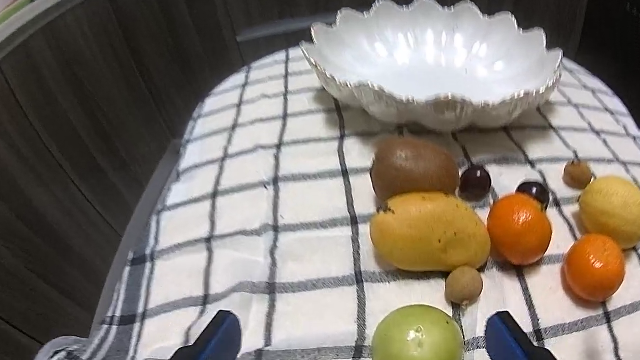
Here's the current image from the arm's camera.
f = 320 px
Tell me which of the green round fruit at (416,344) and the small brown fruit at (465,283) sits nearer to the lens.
The green round fruit.

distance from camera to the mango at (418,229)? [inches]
About 7.3 in.

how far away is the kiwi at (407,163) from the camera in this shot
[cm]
About 20.9 cm.

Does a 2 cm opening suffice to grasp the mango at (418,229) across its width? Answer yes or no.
No.

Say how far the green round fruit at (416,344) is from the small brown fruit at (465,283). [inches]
About 2.3 in.

